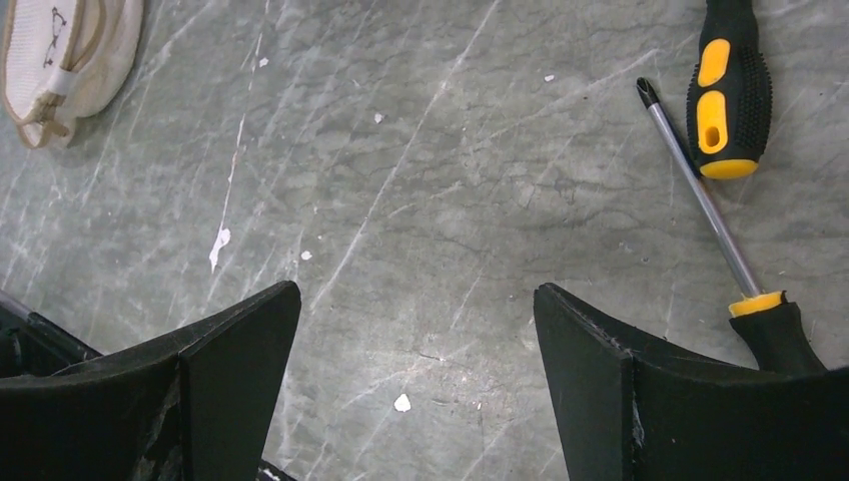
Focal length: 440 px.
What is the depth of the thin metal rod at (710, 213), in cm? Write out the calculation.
Real span ≈ 9.9 cm
Edge pixels: (639, 79), (754, 296)
Span in pixels = √((754 - 639)² + (296 - 79)²) = 246 px
Distance = focal length × real span / span in pixels = 440 × 9.9 / 246 = 17.7 cm
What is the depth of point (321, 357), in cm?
25.9
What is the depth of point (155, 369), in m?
0.075
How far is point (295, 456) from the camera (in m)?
0.263
